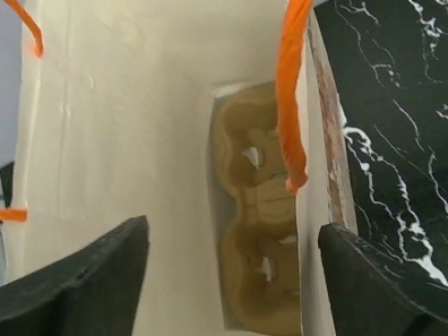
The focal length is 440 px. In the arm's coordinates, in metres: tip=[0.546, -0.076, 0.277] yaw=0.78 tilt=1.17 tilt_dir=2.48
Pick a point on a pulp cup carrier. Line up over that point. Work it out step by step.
Pulp cup carrier: at (259, 226)
Where the gripper would land: (321, 275)
Error right in the picture ≈ -0.047 m
Error up in the picture ≈ 0.039 m
Picture right, in the arm's axes = (cos(yaw), sin(yaw)) = (cos(0.78), sin(0.78)) = (0.711, 0.703)
Picture up, in the arm's axes = (-sin(yaw), cos(yaw)) = (-0.703, 0.711)
Move = error right · picture right + error up · picture up = -0.047 · (0.711, 0.703) + 0.039 · (-0.703, 0.711) = (-0.061, -0.005) m
New position = tip + move = (0.546, -0.076) + (-0.061, -0.005) = (0.485, -0.081) m
Distance to move = √((-0.061)² + (-0.005)²) = 0.061 m
Already lined up (within 0.02 m)? 0.061 ≥ 0.02, so no
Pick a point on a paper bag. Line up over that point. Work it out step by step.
Paper bag: at (137, 124)
Where the gripper would land: (321, 275)
Error right in the picture ≈ -0.092 m
Error up in the picture ≈ 0.084 m
Picture right, in the arm's axes = (cos(yaw), sin(yaw)) = (cos(0.78), sin(0.78)) = (0.711, 0.703)
Picture up, in the arm's axes = (-sin(yaw), cos(yaw)) = (-0.703, 0.711)
Move = error right · picture right + error up · picture up = -0.092 · (0.711, 0.703) + 0.084 · (-0.703, 0.711) = (-0.124, -0.005) m
New position = tip + move = (0.546, -0.076) + (-0.124, -0.005) = (0.422, -0.081) m
Distance to move = √((-0.124)² + (-0.005)²) = 0.124 m
Already lined up (within 0.02 m)? 0.124 ≥ 0.02, so no
